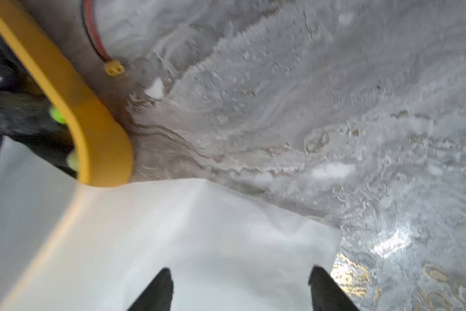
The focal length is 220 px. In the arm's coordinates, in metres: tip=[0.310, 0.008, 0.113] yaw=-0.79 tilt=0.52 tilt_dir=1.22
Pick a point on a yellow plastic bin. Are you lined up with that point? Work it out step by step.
Yellow plastic bin: at (101, 140)
Spot straight below the gripper: (273, 216)
Offset right in the picture ≈ -0.125 m
Offset up in the picture ≈ 0.060 m
Picture right, in the arm's axes = (cos(yaw), sin(yaw)) = (cos(-0.79), sin(-0.79)) = (0.704, -0.710)
Picture up, in the arm's axes = (-sin(yaw), cos(yaw)) = (0.710, 0.704)
Move = offset right * picture right + offset up * picture up = -0.125 * (0.704, -0.710) + 0.060 * (0.710, 0.704) = (-0.045, 0.131) m
Goal = tip + move = (0.310, 0.008) + (-0.045, 0.131) = (0.265, 0.139) m
Distance to move = sqrt((-0.045)^2 + 0.131^2) = 0.139 m
Lined up (within 0.02 m)? 0.139 >= 0.02, so no
